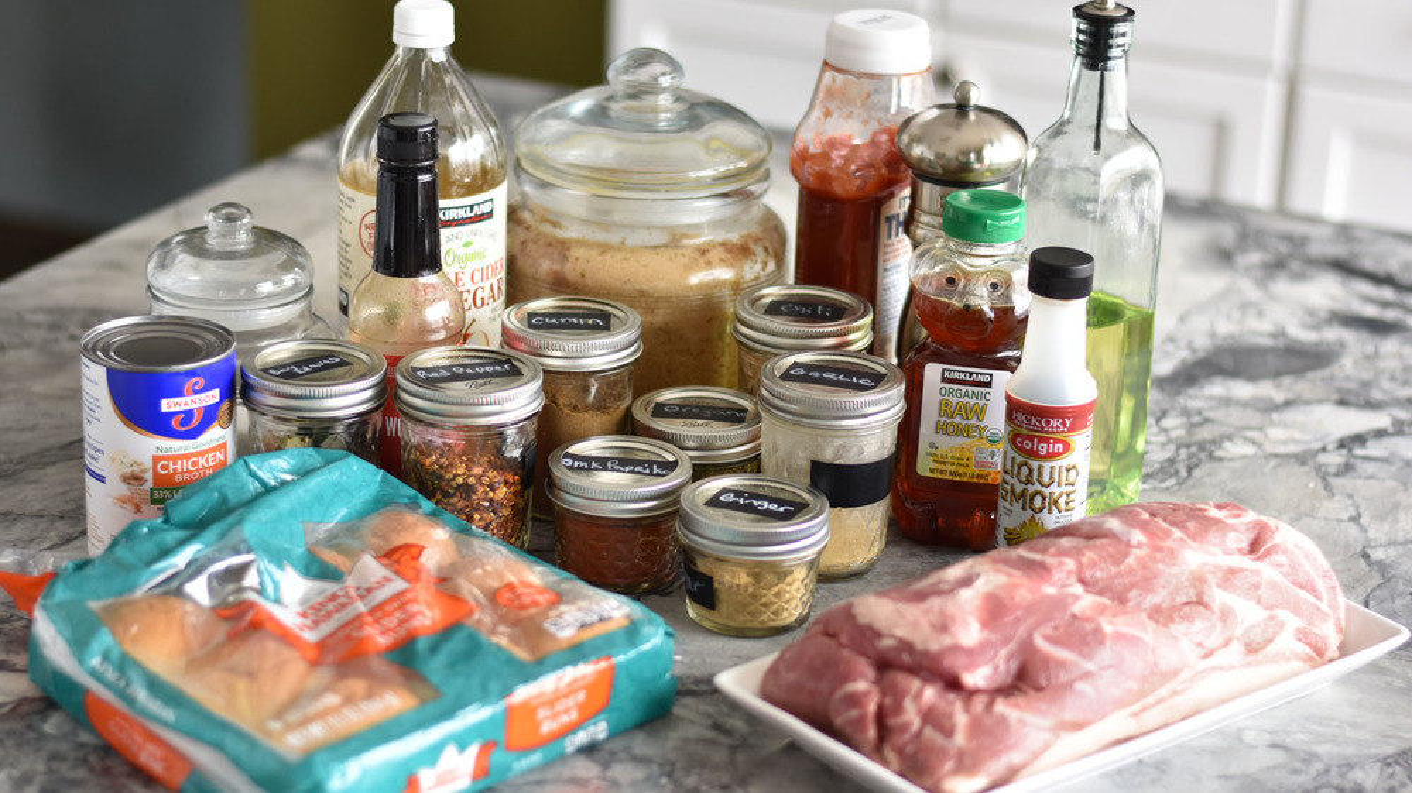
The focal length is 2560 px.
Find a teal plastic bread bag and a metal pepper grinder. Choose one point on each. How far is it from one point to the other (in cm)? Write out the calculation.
Teal plastic bread bag: pixel (335, 641), depth ≈ 113.6 cm
Metal pepper grinder: pixel (953, 168), depth ≈ 133.1 cm
Gap in the image plane ≈ 37.1 cm
Depth gap = 133.1 - 113.6 = 19.5 cm
Total distance = √(gap in the image plane² + depth gap²) = √(37.1² + 19.5²) = 41.9 cm
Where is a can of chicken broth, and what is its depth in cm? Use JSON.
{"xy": [151, 415], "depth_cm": 122.9}
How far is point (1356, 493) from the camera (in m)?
1.44
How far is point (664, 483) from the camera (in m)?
1.26
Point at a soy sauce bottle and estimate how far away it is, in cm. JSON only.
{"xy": [405, 263], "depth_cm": 130.0}
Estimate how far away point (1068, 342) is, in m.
1.25
